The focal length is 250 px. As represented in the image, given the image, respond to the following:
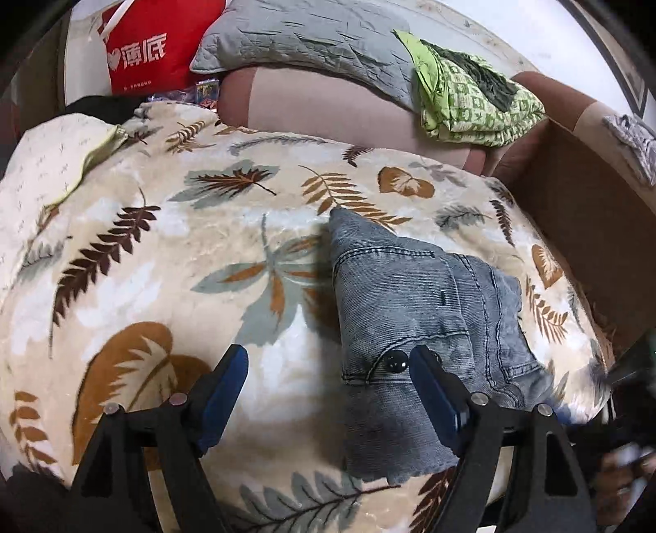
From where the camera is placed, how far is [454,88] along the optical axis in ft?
1.396

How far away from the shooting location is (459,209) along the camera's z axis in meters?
0.426

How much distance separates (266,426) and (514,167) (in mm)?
948

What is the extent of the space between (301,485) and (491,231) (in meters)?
0.504

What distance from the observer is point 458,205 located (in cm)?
43.6

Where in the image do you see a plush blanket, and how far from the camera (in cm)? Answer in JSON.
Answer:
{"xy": [172, 245], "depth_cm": 22.6}

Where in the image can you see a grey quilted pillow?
[303,37]

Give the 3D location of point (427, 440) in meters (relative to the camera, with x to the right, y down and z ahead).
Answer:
(0.059, 0.093, 0.117)

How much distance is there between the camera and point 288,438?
146 mm

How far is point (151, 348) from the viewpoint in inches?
6.12

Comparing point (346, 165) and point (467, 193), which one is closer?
point (346, 165)

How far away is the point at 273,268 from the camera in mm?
239

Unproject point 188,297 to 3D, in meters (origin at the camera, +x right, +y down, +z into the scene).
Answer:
(-0.120, 0.014, 0.195)

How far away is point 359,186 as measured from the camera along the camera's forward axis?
388 mm

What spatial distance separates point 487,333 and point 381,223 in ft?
0.658

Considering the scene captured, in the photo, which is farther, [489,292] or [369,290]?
[489,292]

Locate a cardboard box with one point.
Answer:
[581,213]

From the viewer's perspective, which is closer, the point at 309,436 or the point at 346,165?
the point at 309,436

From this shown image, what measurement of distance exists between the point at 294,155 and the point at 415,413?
0.433m

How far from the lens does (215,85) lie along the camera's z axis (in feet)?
1.450

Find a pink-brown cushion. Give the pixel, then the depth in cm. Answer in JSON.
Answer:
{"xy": [328, 110], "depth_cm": 51.3}

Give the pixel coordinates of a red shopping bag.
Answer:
(151,49)
